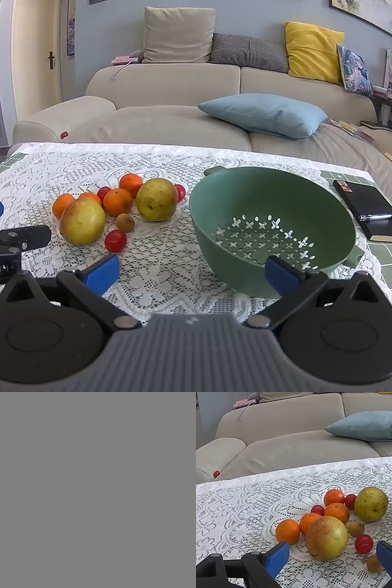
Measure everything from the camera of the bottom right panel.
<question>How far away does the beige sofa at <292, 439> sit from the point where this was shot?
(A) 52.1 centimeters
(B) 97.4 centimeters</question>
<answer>(B) 97.4 centimeters</answer>
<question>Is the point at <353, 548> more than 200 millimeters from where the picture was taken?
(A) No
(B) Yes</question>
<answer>(B) Yes</answer>
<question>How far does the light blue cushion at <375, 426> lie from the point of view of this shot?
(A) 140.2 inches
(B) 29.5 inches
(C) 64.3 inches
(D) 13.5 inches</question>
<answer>(B) 29.5 inches</answer>
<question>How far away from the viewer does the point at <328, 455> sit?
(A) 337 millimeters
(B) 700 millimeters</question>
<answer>(B) 700 millimeters</answer>
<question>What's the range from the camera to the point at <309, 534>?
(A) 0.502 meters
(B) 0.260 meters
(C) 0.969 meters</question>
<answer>(B) 0.260 meters</answer>
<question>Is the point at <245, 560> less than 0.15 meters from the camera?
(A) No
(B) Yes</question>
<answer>(B) Yes</answer>
